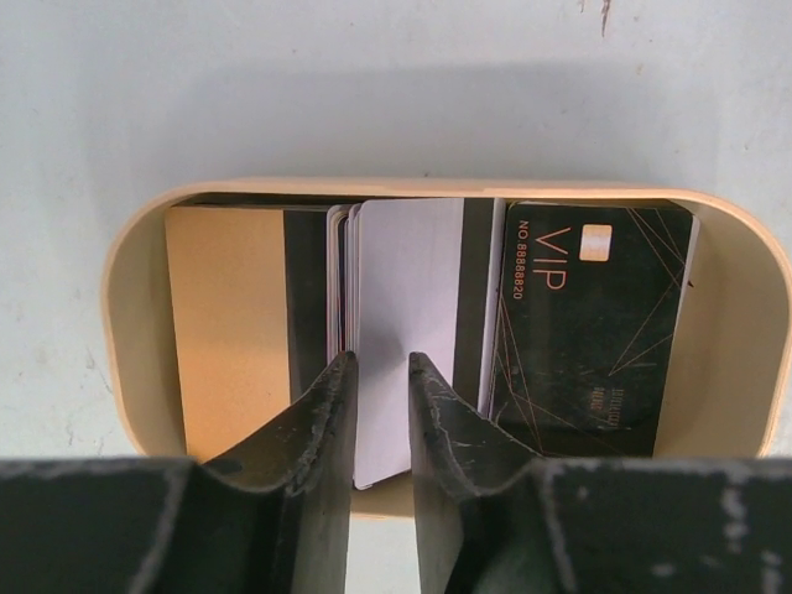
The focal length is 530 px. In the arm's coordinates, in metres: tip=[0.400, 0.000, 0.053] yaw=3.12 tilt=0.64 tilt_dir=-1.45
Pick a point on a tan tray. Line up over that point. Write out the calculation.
Tan tray: at (740, 316)
Where the gripper would land: (386, 348)
Offset right in the picture ≈ 0.109 m
Offset up in the picture ≈ 0.008 m
Picture right, in the arm's axes = (cos(yaw), sin(yaw)) = (cos(3.12), sin(3.12)) = (-1.000, 0.022)
Picture up, in the arm's axes = (-sin(yaw), cos(yaw)) = (-0.022, -1.000)
Move = offset right × picture right + offset up × picture up = 0.109 × (-1.000, 0.022) + 0.008 × (-0.022, -1.000) = (-0.109, -0.006) m
Target = tip + move = (0.400, 0.000) + (-0.109, -0.006) = (0.291, -0.006) m
Length of the move = √((-0.109)² + (-0.006)²) = 0.109 m
Lined up before moving (within 0.02 m)? 0.109 ≥ 0.02, so no
